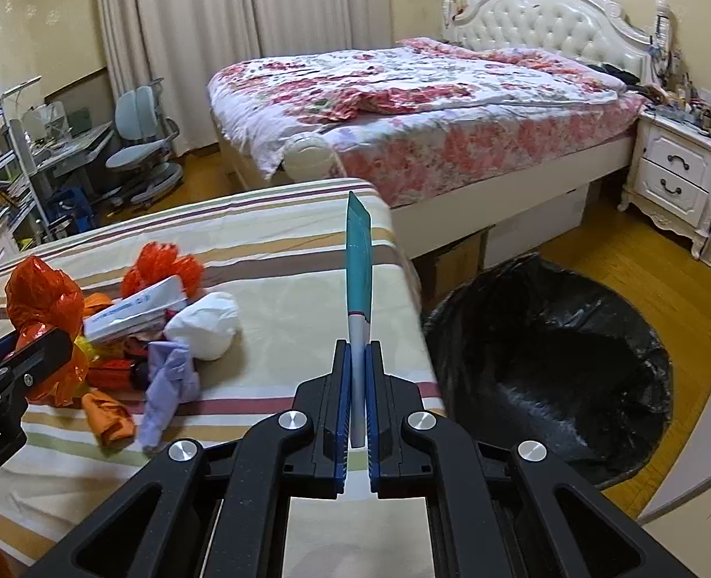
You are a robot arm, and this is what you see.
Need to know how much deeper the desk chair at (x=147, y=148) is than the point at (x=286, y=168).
Approx. 131.0 centimeters
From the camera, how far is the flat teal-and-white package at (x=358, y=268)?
Approx. 13.0 centimeters
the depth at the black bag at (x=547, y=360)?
Approx. 38.0 centimeters
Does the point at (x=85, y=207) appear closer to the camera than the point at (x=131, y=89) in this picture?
Yes
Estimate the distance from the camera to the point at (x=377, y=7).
Approx. 243.5 centimeters
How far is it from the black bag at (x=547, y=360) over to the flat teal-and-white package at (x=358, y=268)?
Approx. 35.5 centimeters
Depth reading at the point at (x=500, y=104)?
Approx. 81.2 centimeters
